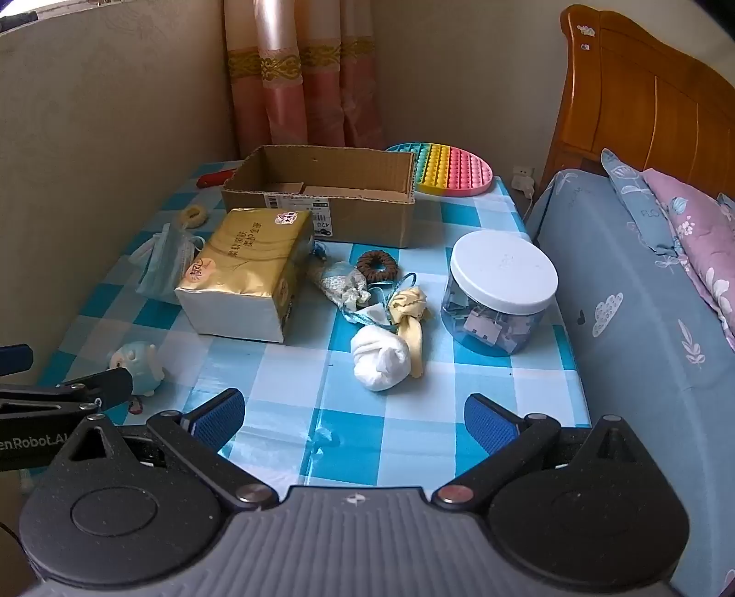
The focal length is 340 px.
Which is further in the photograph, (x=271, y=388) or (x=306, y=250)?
(x=306, y=250)

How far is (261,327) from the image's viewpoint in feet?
0.94

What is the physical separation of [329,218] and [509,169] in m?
1.10

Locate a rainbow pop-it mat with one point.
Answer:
[447, 167]

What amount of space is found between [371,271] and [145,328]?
0.25m

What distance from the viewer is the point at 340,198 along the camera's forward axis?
13.89 inches

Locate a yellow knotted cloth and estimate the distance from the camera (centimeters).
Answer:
(408, 311), 29.2 centimeters

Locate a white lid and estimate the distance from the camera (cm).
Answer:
[500, 294], 24.9 cm

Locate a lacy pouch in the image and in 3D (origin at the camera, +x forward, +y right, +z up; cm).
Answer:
(341, 285), at (31.9, -1.5, 2.8)

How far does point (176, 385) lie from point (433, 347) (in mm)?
235

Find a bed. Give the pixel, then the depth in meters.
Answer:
[643, 298], 0.513 meters

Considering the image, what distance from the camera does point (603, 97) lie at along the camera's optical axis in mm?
711

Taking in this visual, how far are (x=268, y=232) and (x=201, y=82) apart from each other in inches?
18.38

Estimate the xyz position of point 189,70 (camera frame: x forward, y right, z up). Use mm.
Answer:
(444, -306, 447)

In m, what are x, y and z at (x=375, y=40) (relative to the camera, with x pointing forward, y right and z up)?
(0.864, 0.059, 0.918)

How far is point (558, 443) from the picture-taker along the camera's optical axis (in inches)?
3.06

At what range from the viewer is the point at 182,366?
0.934 feet

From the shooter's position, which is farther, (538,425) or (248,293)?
(248,293)

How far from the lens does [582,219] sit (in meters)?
0.77

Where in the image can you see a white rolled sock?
(380, 359)

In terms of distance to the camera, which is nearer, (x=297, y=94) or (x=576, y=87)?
(x=297, y=94)

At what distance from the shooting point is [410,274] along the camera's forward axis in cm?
33.6

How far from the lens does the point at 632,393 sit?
50.7 cm
